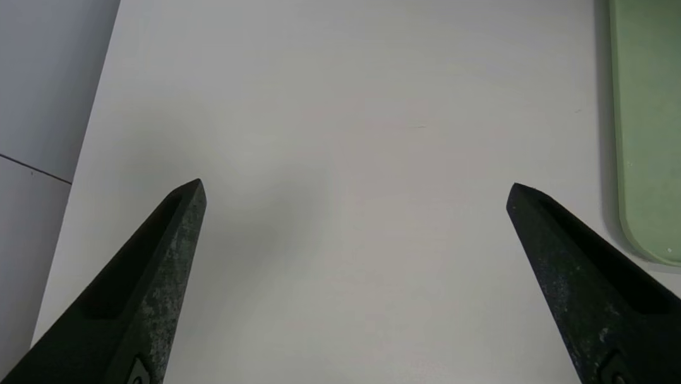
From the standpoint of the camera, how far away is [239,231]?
0.310 metres

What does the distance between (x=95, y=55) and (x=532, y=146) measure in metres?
0.392

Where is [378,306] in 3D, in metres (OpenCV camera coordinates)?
(0.027, 0.082, 0.289)

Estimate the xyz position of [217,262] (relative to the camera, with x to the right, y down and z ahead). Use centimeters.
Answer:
(-9.3, 5.3, 30.4)

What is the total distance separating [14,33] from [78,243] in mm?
163

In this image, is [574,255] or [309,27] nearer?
[574,255]

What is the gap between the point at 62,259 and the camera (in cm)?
31.3

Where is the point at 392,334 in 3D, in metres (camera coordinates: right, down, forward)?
(0.036, 0.100, 0.284)

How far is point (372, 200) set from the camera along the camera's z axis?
0.311m

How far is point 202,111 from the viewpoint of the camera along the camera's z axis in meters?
0.339

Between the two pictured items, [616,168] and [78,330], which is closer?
[78,330]

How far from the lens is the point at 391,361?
0.915 ft

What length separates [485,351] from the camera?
278 millimetres

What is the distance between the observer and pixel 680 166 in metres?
0.303

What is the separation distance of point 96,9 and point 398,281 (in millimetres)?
364

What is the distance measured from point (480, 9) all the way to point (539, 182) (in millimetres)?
155

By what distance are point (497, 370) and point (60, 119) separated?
1.315 feet

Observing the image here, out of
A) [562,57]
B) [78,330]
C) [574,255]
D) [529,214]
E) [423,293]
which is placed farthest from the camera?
[562,57]

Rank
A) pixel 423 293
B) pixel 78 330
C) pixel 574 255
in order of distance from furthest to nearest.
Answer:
pixel 423 293 > pixel 574 255 > pixel 78 330

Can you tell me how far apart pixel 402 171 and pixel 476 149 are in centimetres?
5.9

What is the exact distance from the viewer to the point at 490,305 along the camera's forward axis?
286 mm

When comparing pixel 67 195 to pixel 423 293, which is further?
pixel 67 195

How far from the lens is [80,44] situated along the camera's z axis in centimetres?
35.7
